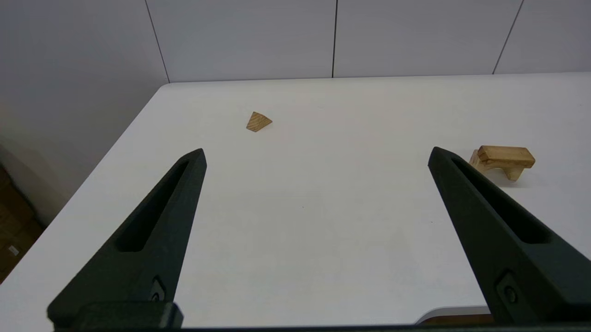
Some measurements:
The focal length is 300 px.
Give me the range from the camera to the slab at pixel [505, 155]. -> 15.8 inches.
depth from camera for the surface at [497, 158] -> 15.7 inches.
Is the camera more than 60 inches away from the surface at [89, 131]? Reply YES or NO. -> NO.
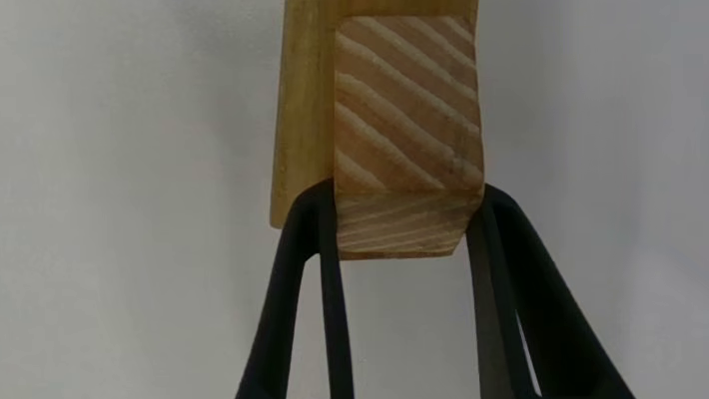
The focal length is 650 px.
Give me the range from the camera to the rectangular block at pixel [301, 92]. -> 5.0 inches.
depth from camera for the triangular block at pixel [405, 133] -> 4.2 inches.
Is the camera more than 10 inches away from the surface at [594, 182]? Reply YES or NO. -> NO.
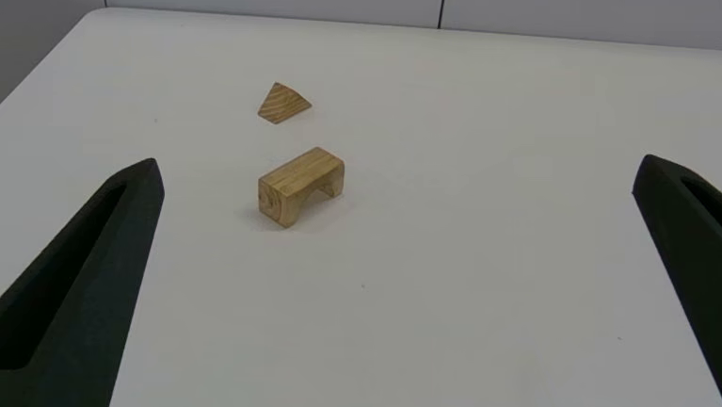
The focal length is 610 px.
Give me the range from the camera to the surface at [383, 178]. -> 19.0 inches.
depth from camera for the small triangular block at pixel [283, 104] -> 21.6 inches.
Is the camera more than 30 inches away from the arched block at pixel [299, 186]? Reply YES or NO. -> NO.
